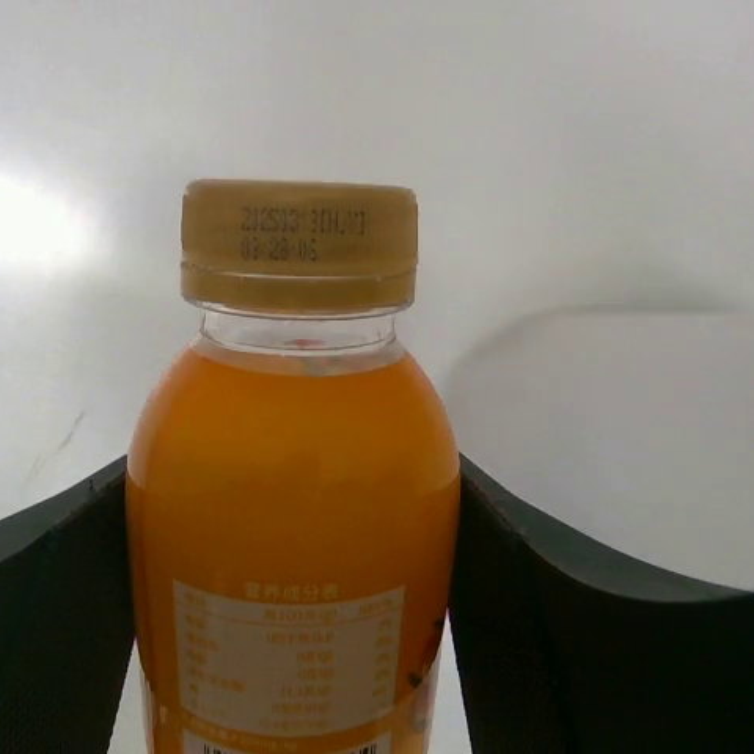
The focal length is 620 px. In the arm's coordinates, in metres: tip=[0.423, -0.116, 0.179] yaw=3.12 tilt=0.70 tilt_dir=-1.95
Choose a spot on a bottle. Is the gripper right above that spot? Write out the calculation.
Bottle: pixel (292, 462)
Where the gripper would land: (296, 451)
Gap right in the image: about -0.013 m
Gap up in the image: about 0.019 m
Image right, in the arm's axes = (cos(yaw), sin(yaw)) = (cos(3.12), sin(3.12)) = (-1.000, 0.022)
Image up, in the arm's axes = (-sin(yaw), cos(yaw)) = (-0.022, -1.000)
Move = gap right * image right + gap up * image up = -0.013 * (-1.000, 0.022) + 0.019 * (-0.022, -1.000) = (0.013, -0.019) m
Goal = tip + move = (0.423, -0.116) + (0.013, -0.019) = (0.436, -0.135) m
Length of the move = sqrt(0.013^2 + (-0.019)^2) = 0.023 m
Lined up (within 0.02 m)? 0.023 >= 0.02, so no
